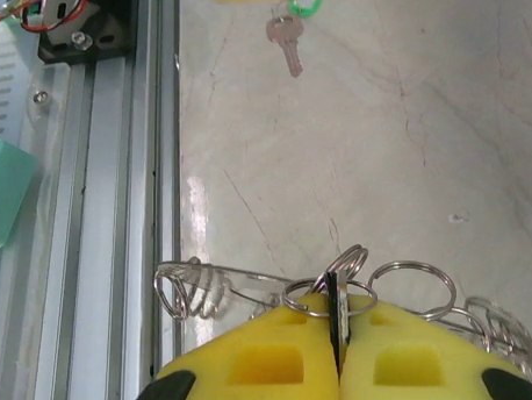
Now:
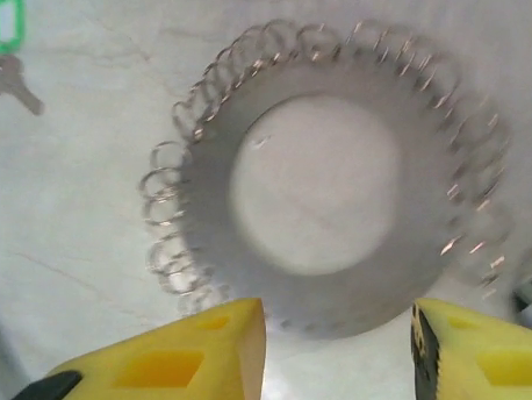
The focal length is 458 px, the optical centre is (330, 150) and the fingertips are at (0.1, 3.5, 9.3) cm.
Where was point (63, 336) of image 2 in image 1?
[224, 252]
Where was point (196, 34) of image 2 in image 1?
[452, 105]
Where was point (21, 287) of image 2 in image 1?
[209, 192]
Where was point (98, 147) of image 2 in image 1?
[327, 133]
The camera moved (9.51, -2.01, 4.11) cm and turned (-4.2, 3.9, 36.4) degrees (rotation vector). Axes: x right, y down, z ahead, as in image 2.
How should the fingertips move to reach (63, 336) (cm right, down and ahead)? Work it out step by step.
Same point in image 1: (224, 252)
Lens distortion: small
Corrected for the turn = (224, 252) rotated by (4.2, -3.9, -36.4) degrees = (266, 272)
Shift in x = 266 - 63 = 203 px
Pixels from centre = 266 - 330 = -64 px
Depth = (focal length · move right - pixels from centre · move ahead) / shift = (458 · 9.51 - (-64) · 4.11) / 203 = (4355.58 - (-263.04)) / 203 = 4618.62 / 203 = 22.8 cm
Right of the camera ≈ -13.5 cm
Down from the camera ≈ 9.4 cm
From the fingertips = (right, down, depth) - fingertips = (-13.5, 9.4, 22.8) - (0.1, 3.5, 9.3) = (-13.6, 5.9, 13.5) cm
Would closing now pinch that exact spot? no
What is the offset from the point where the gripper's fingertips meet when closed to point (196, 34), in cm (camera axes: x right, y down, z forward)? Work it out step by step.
Same point in image 1: (452, 105)
Lens distortion: small
Corrected for the turn = (452, 105) rotated by (4.2, -3.9, -36.4) degrees = (362, 19)
Shift in x = 362 - 196 = 166 px
Pixels from centre = 362 - 330 = 32 px
Depth = (focal length · move right - pixels from centre · move ahead) / shift = (458 · 9.51 - 32 · 4.11) / 166 = (4355.58 - 131.52) / 166 = 4224.06 / 166 = 25.4 cm
Right of the camera = (x - centre x) · depth / focal length = (196 - 330) · 25.4 / 458 = -7.4 cm
Down from the camera = (y - centre y) · depth / focal length = (34 - 150) · 25.4 / 458 = -6.4 cm
From the fingertips = (right, down, depth) - fingertips = (-7.4, -6.4, 25.4) - (0.1, 3.5, 9.3) = (-7.5, -9.9, 16.1) cm
Would closing now pinch that exact spot? no
